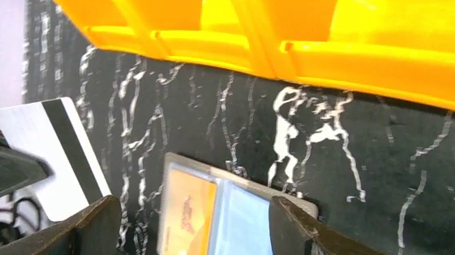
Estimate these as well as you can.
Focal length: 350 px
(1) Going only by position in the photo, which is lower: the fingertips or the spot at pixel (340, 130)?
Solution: In the photo, the fingertips appear lower than the spot at pixel (340, 130).
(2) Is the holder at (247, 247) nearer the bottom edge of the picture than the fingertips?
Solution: Yes.
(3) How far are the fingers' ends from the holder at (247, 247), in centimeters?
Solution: Close to 12.4 cm.
